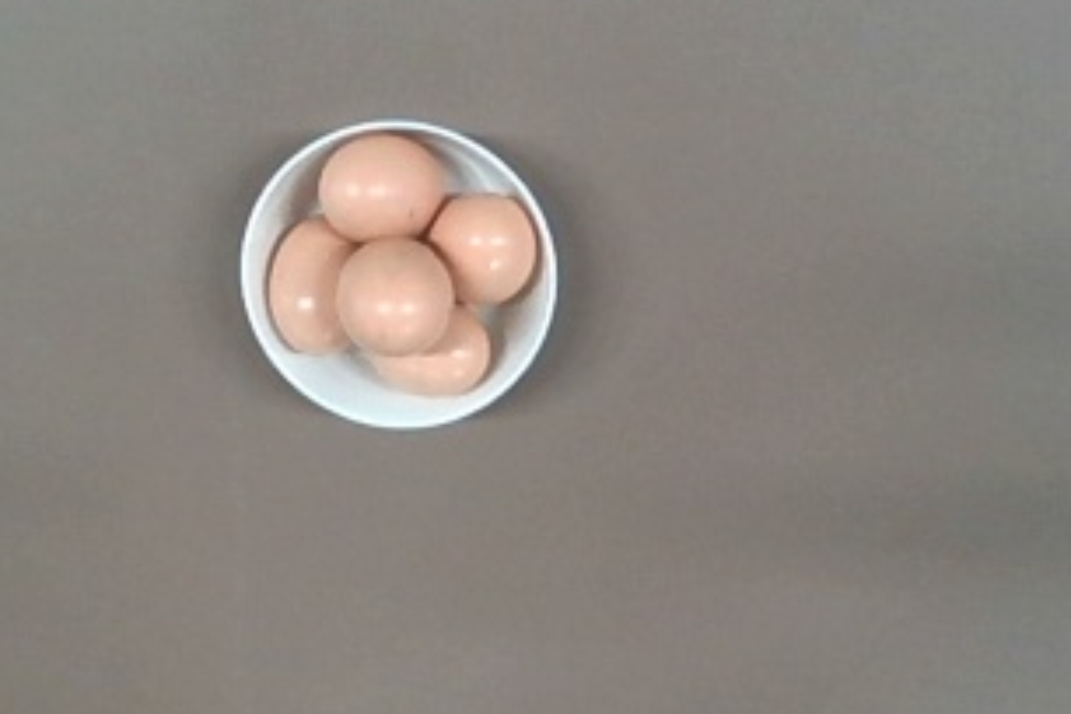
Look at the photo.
Input: Is the width of the brown egg at 397,292 above 0.07 m? (Y/N)
Output: N
Input: Between the bowl at 341,383 and the brown egg at 397,292, how far is it?
Output: 0.061 m
Input: I'd like the distance from the camera to the brown egg at 397,292.
Output: 0.493 m
